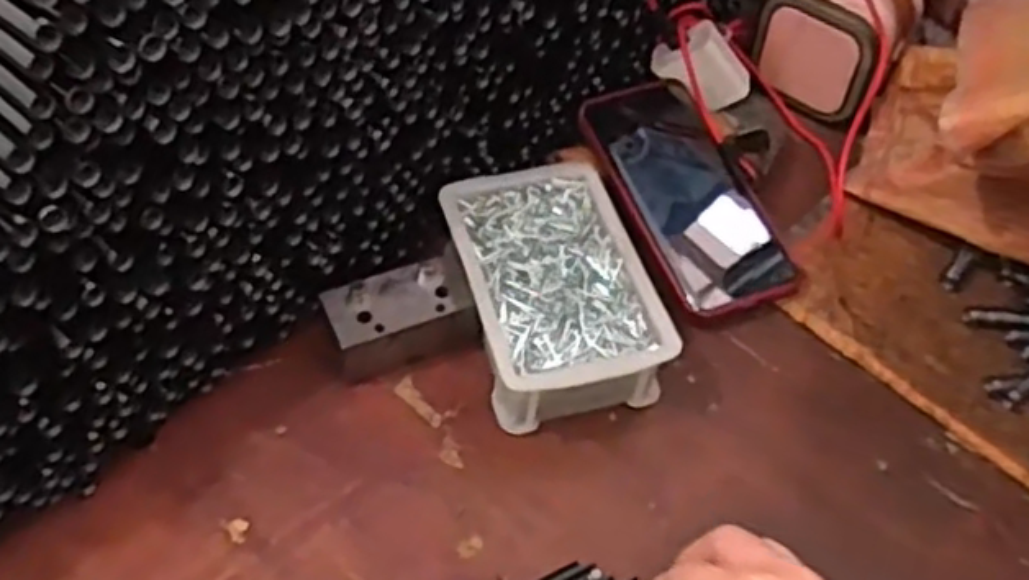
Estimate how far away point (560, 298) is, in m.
0.532
